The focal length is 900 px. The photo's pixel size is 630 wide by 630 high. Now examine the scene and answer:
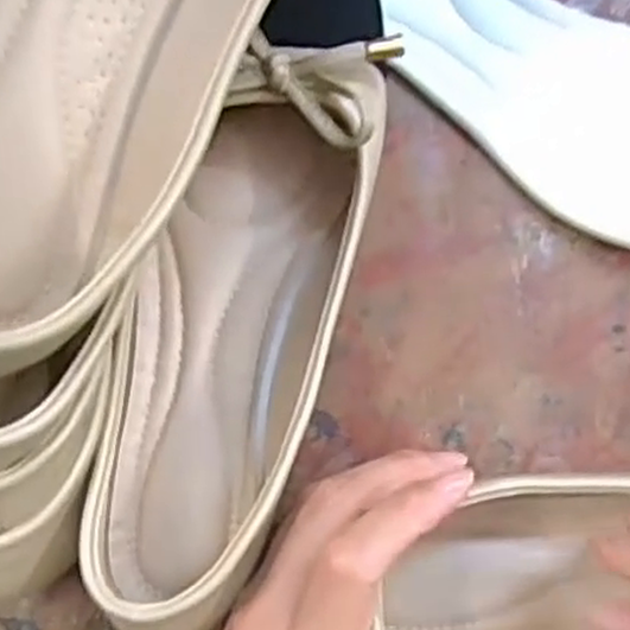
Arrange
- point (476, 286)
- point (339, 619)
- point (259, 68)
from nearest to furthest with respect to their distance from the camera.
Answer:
point (339, 619) < point (259, 68) < point (476, 286)

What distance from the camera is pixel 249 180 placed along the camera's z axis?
13.13 inches

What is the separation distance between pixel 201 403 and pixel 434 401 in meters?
0.085

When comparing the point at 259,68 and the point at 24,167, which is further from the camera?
the point at 259,68

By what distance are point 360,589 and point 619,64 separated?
0.213 metres

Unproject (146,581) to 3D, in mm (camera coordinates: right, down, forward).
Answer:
(-59, 93, 303)

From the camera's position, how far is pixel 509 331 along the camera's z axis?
332 mm

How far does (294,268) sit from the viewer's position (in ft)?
1.072

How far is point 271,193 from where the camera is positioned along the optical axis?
33.2 centimetres

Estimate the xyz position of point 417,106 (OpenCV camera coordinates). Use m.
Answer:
(0.037, -0.075, 0.344)

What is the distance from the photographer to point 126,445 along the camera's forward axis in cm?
31.6

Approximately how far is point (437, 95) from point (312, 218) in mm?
65

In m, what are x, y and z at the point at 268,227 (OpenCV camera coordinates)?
(-0.017, -0.031, 0.330)

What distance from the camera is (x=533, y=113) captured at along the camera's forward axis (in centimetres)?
34.1

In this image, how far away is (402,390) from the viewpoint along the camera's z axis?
33.0 cm

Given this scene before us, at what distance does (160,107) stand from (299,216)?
0.273 ft

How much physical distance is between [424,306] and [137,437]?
0.115m

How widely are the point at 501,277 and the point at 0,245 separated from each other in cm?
17.6

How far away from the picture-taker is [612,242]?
0.331 meters

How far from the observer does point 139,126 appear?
0.850 feet

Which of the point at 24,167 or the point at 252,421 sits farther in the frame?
the point at 252,421

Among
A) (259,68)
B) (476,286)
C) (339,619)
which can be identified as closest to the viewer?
(339,619)
